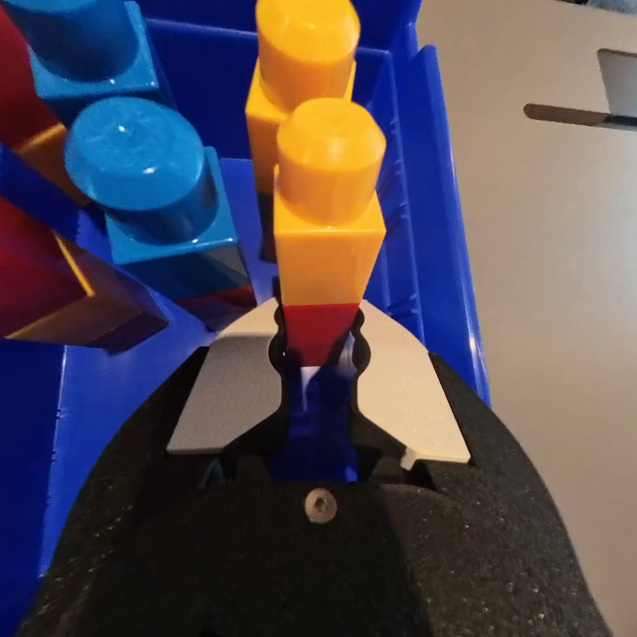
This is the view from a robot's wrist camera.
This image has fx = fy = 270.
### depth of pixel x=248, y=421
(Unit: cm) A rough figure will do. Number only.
7

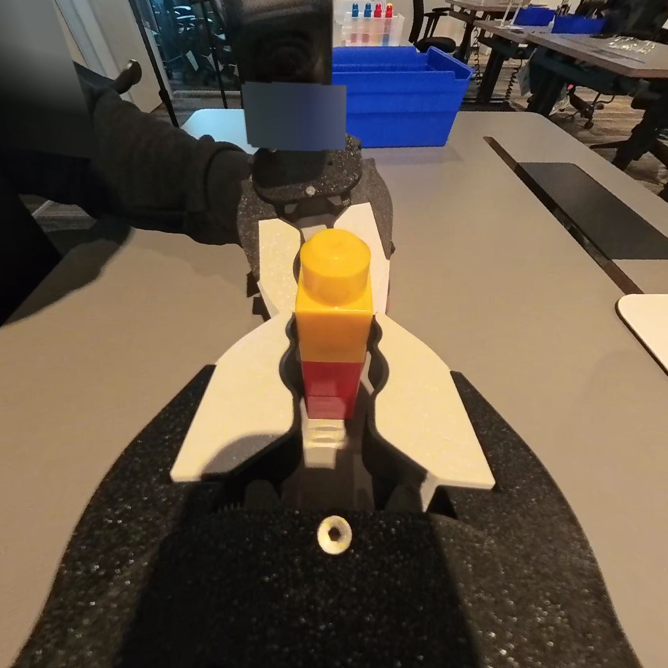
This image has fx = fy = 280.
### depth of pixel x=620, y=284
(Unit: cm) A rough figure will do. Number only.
29

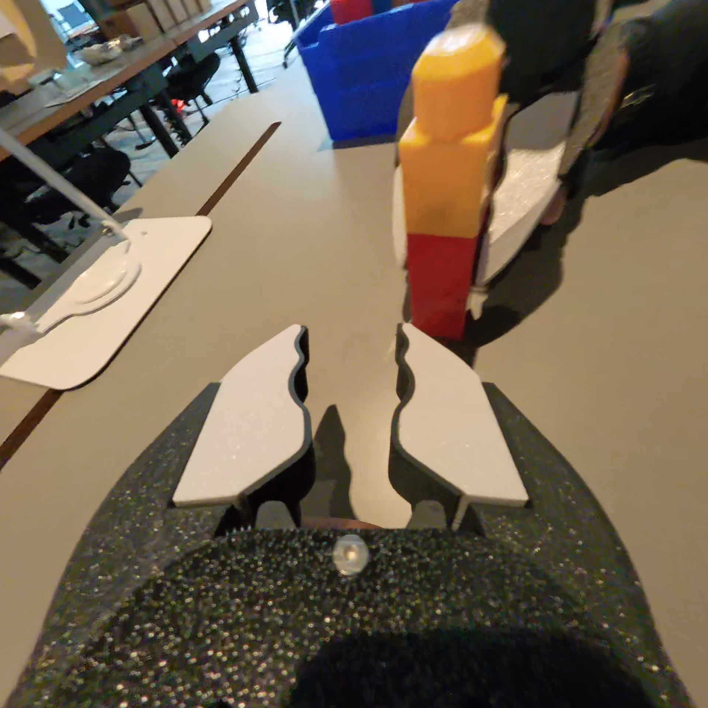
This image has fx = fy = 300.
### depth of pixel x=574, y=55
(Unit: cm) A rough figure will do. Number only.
13

